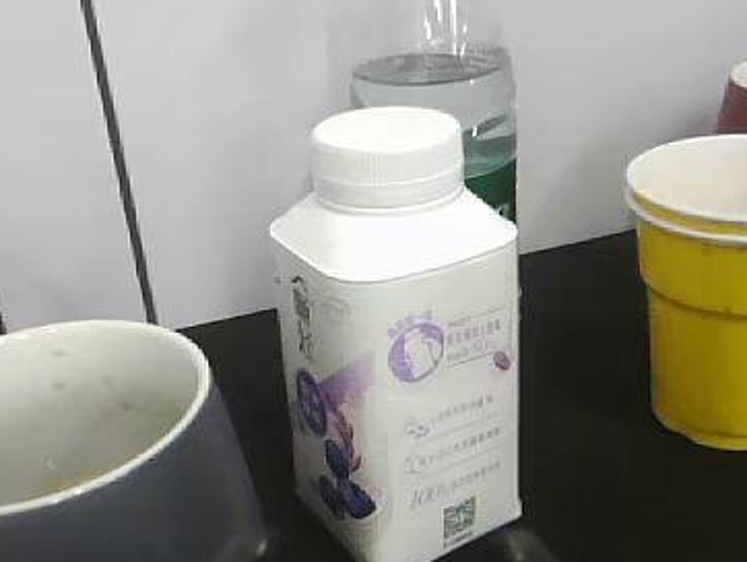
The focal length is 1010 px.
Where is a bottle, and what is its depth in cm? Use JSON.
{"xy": [399, 282], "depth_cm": 24.7}
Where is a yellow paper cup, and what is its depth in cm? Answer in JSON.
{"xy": [737, 298], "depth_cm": 29.5}
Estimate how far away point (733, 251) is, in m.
0.29
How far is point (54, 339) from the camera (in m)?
0.26
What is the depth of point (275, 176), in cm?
42.9
